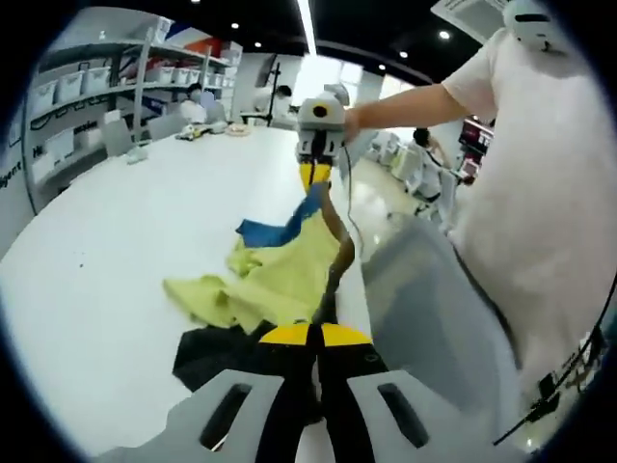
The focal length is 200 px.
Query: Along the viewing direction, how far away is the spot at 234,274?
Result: About 13.2 inches.
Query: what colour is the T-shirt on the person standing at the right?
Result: white
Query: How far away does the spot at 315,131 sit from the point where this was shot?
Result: About 12.9 inches.
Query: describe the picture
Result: A wrist-view fisheye shot of a gripper at some crumpled fabric pieces on a long table, with a person standing at the right using another handheld gripper and shelves of bins along the left wall.
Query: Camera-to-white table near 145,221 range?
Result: About 14.8 inches.
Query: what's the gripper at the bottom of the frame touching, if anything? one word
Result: Cloth
